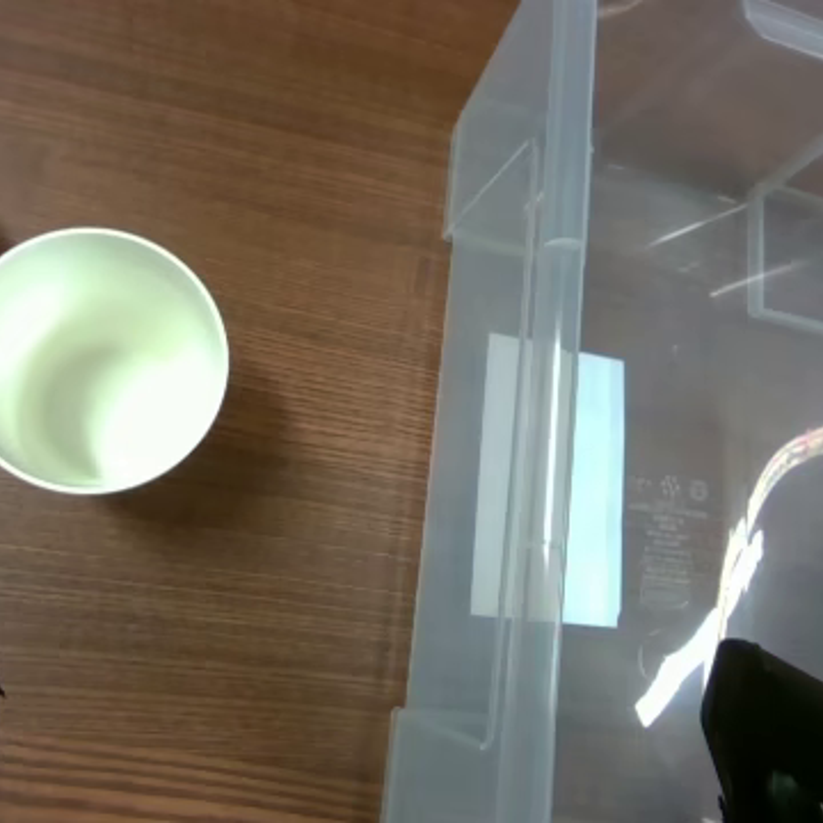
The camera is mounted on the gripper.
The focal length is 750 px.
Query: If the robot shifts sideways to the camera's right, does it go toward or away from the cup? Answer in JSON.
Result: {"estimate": "away from"}
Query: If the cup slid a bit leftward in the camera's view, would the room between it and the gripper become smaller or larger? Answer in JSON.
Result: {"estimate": "larger"}
